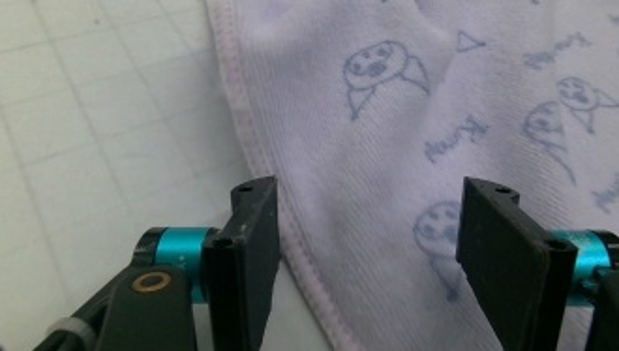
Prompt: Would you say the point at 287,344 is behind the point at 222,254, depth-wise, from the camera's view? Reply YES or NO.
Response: YES

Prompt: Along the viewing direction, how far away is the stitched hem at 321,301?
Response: ~0.094 meters

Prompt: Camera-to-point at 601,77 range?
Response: ~0.166 meters

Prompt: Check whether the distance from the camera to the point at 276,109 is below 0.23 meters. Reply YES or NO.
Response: YES

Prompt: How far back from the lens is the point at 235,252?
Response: ~0.067 meters

